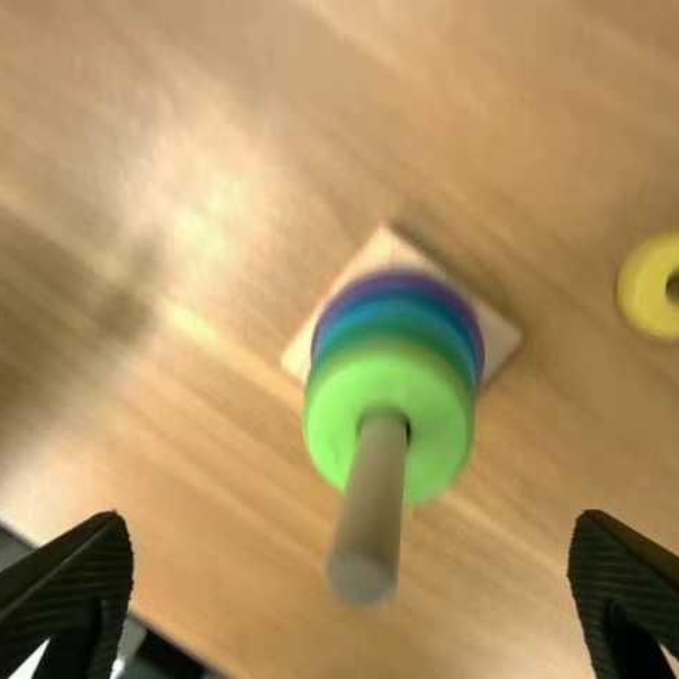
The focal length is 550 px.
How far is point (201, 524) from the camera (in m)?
0.319
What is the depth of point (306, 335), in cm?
26.4
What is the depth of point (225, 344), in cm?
29.2
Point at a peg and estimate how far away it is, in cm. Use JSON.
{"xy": [372, 501], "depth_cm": 12.1}
